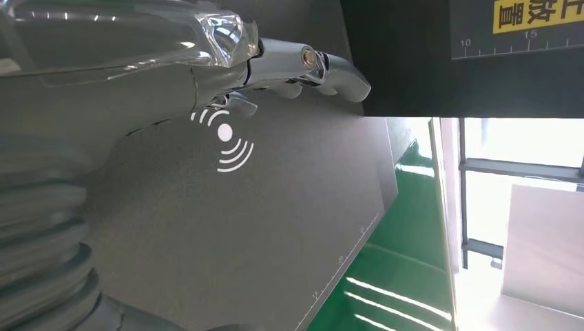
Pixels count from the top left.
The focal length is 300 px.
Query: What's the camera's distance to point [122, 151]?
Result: It's roughly 15.8 centimetres from the lens.
